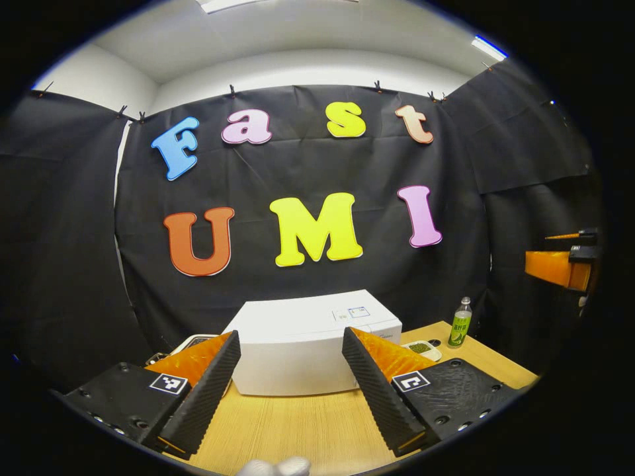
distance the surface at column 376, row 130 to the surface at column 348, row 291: 0.887 m
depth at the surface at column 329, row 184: 0.878 m
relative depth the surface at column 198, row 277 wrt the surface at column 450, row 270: -0.132 m
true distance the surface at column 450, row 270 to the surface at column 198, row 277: 1.151 m
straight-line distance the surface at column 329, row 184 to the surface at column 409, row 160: 0.446 m
